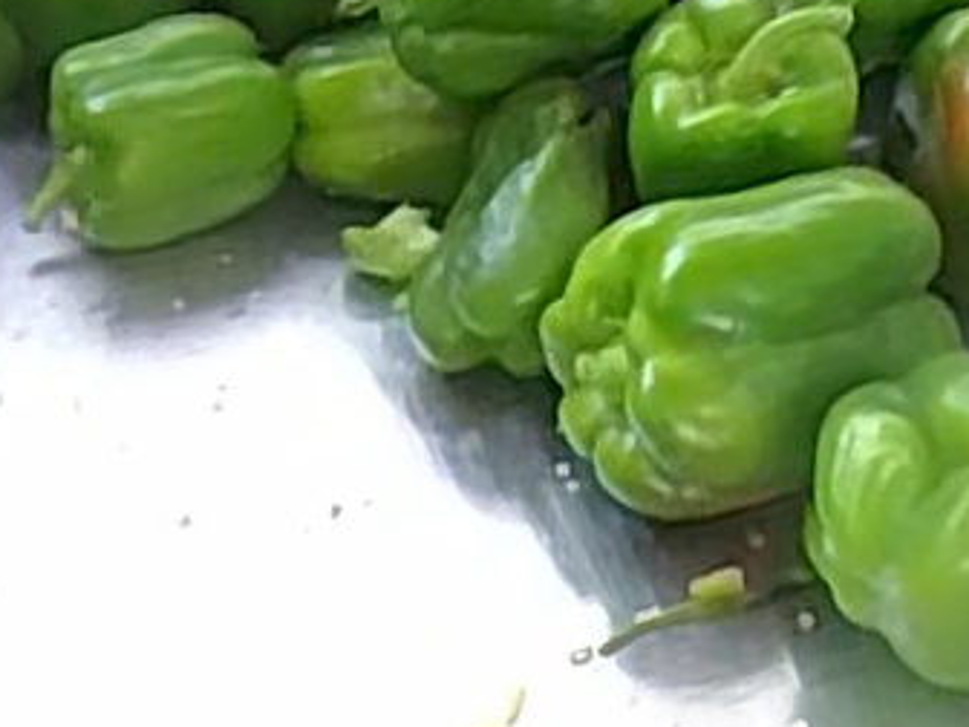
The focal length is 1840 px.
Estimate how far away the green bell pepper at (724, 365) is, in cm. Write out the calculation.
Edge pixels: (557, 410), (960, 328)
Actual size ≈ 13.0 cm
Apparent size = √((960 - 557)² + (410 - 328)²) = 411 px
Depth = focal length × actual size / apparent size = 1840 × 13.0 / 411 = 58.2 cm
